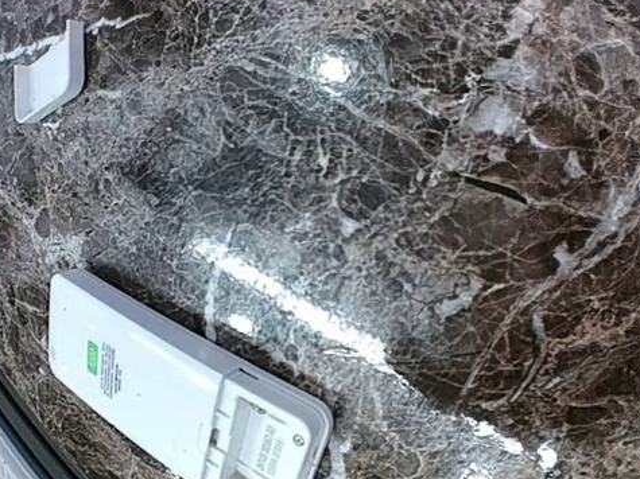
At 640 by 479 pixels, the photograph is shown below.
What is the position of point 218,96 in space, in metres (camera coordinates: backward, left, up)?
(-0.151, 0.034, 0.050)

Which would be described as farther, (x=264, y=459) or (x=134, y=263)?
(x=134, y=263)

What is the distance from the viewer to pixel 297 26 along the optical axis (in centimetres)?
13.5

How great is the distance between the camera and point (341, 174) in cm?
13.4

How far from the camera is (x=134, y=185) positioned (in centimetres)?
17.3

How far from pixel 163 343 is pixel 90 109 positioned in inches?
4.39

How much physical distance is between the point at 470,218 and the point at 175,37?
0.12m

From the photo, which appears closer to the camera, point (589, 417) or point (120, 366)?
point (589, 417)

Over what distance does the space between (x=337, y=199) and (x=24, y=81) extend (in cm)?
18.7

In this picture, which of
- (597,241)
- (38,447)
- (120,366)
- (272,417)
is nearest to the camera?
(597,241)

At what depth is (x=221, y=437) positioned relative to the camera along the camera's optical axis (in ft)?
0.48

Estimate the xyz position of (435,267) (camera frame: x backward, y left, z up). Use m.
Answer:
(-0.124, -0.032, -0.007)

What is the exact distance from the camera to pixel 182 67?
6.19 inches

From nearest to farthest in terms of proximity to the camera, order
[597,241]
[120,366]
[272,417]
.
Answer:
[597,241]
[272,417]
[120,366]

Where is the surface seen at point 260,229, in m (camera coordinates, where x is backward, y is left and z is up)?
(-0.148, 0.019, 0.003)

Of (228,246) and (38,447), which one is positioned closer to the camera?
(228,246)

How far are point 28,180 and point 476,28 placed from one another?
223mm

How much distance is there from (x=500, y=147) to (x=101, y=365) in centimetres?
16.3

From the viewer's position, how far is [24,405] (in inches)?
9.59

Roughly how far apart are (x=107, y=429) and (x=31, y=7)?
239 millimetres

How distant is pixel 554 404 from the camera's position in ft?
0.36

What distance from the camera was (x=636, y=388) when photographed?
100 mm

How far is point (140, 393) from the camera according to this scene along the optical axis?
0.516 feet
